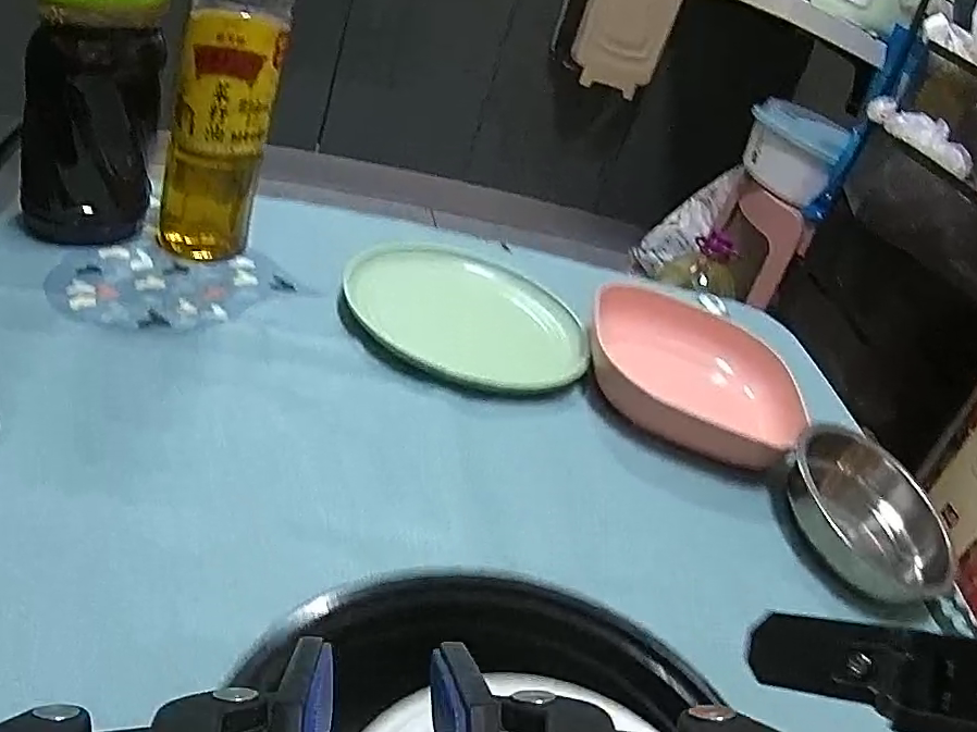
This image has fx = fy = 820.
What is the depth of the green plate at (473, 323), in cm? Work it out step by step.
True span ≈ 14.3 cm
Edge pixels: (345, 272), (586, 367)
Span in the image = sqrt((586 - 345)^2 + (367 - 272)^2) = 259 px
Distance from the camera = focal length * true span / span in the image = 820 * 14.3 / 259 = 45.3 cm
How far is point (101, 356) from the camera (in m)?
0.358
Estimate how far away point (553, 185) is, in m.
1.753
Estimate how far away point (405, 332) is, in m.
0.426
